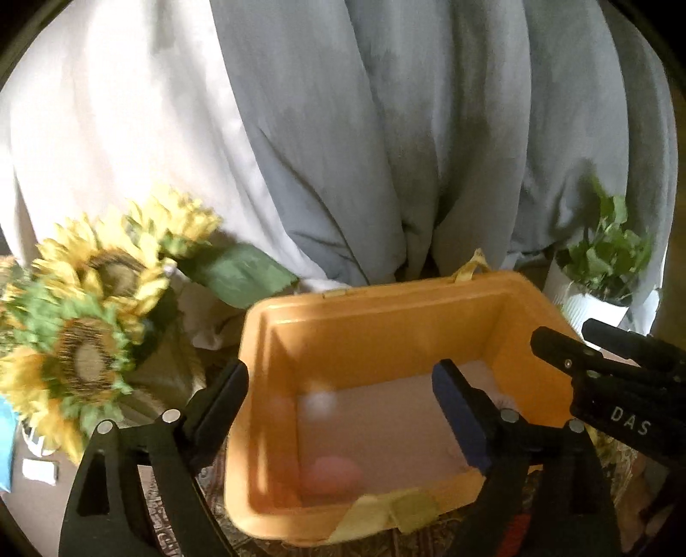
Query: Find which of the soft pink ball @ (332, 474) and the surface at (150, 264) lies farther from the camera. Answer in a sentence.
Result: Comparing the soft pink ball @ (332, 474) with the surface at (150, 264), the object at greater depth is the soft pink ball @ (332, 474).
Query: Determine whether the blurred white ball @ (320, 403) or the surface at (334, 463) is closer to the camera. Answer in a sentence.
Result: Of the blurred white ball @ (320, 403) and the surface at (334, 463), the one in front from the camera's view is the surface at (334, 463).
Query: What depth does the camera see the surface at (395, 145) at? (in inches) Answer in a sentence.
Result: The estimated depth of the surface at (395, 145) from the camera is 9.3 in.
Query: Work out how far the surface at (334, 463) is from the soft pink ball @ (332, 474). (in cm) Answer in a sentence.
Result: A straight line from the surface at (334, 463) to the soft pink ball @ (332, 474) would be 1.2 cm long.
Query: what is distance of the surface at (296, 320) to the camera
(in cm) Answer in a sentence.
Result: Looking through the camera, the surface at (296, 320) is about 23.6 cm away.
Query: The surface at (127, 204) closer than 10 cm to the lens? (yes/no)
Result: no
